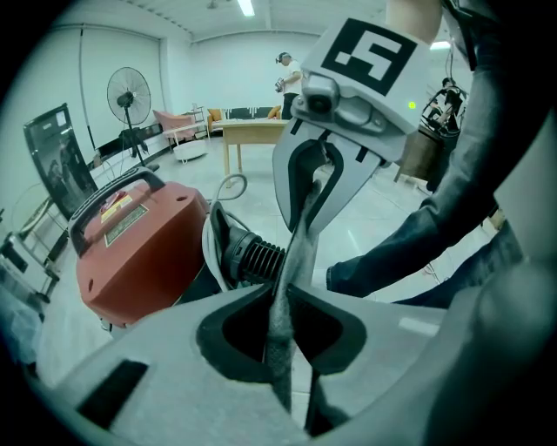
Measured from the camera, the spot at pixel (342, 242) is six hundred forty-eight millimetres away.
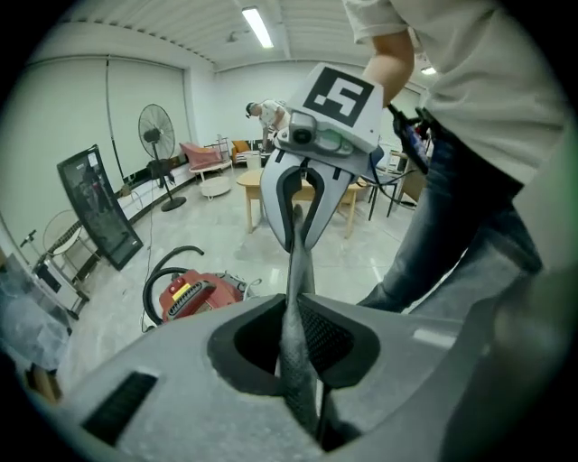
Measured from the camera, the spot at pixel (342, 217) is one thousand three hundred ninety-five millimetres away.
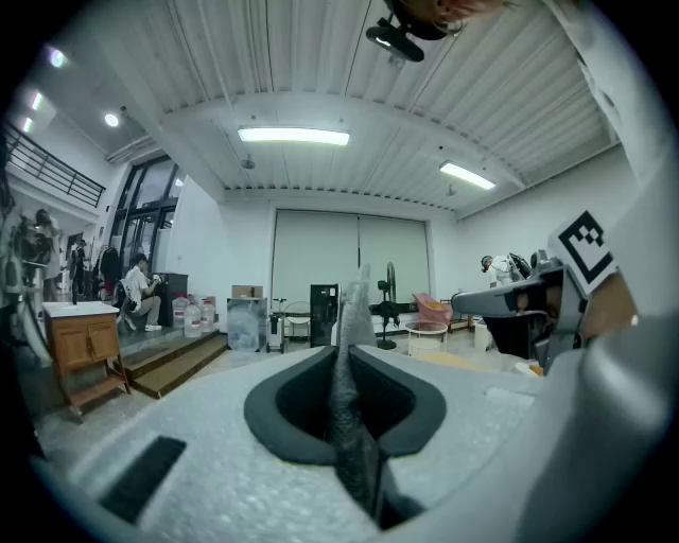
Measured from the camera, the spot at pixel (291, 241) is three thousand two hundred sixty-four millimetres away.
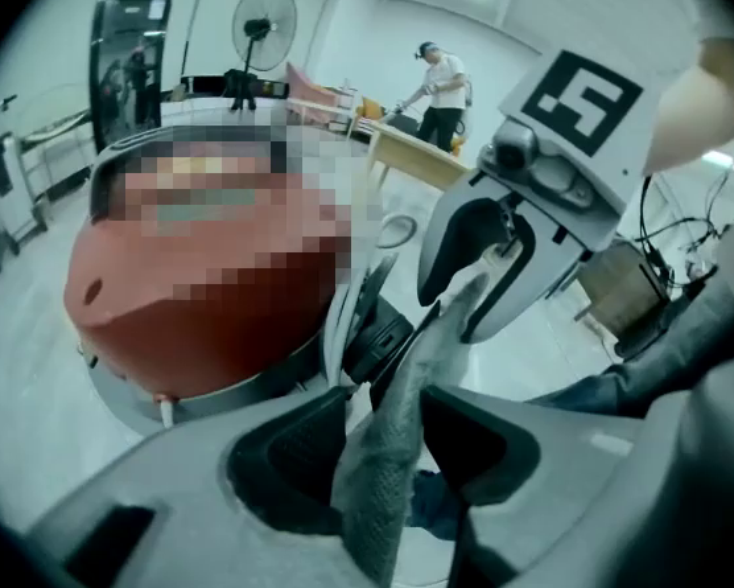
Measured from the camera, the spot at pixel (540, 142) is sixty-nine millimetres away.
